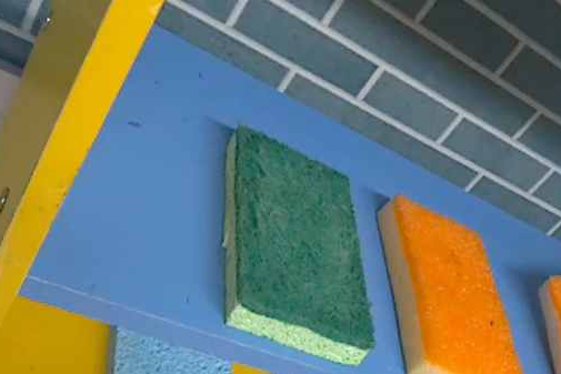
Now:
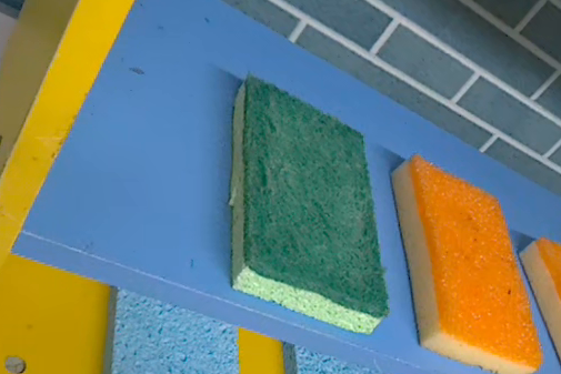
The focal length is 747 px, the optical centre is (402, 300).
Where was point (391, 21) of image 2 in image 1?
[376, 68]
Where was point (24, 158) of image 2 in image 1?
[31, 208]
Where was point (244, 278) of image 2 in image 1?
[238, 315]
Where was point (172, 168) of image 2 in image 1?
[168, 213]
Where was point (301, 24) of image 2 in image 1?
[290, 74]
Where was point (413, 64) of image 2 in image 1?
[399, 109]
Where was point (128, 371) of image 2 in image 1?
out of view
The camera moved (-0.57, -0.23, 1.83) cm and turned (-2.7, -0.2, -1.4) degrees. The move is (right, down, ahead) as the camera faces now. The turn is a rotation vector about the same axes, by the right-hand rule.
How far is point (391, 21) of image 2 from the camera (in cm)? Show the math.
In image 1: (376, 68)
Lens distortion: small, but non-square pixels can throw off triangulation
Depth by eye ≈ 60.7 cm
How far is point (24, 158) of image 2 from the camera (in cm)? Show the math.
In image 1: (31, 208)
Lens distortion: small, but non-square pixels can throw off triangulation
Depth by eye ≈ 23.8 cm
